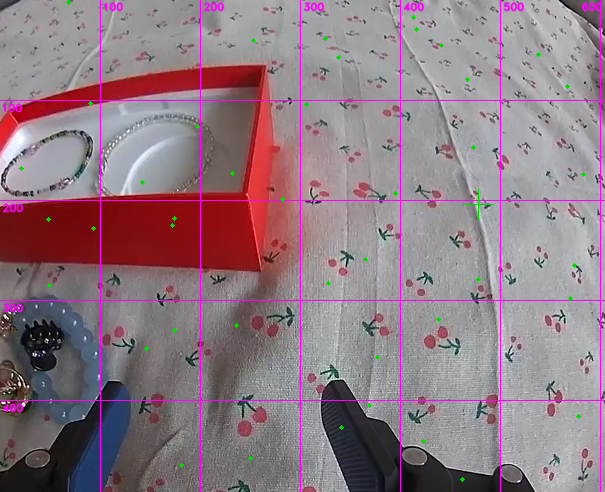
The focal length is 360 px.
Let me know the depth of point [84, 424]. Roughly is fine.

About 7 centimeters.

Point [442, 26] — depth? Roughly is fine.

Estimated at 30 centimeters.

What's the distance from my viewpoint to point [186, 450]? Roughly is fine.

Looks like 12 centimeters.

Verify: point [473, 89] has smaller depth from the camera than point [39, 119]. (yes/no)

no

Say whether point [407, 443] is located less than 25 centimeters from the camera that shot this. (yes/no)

yes

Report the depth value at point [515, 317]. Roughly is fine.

About 16 centimeters.

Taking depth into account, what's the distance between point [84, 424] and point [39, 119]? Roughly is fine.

About 21 centimeters.

